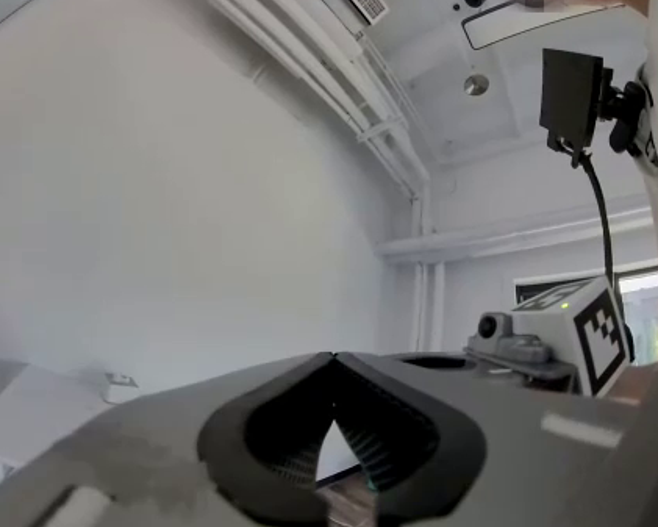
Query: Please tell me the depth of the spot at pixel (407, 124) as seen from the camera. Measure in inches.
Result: 71.9 in
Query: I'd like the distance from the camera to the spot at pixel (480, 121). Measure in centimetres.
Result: 192.8 cm
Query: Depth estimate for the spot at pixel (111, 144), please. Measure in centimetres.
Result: 78.3 cm
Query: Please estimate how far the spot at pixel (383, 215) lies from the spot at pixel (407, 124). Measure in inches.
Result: 37.6 in
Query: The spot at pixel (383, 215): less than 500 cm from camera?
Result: Yes
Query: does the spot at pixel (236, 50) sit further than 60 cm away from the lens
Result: Yes
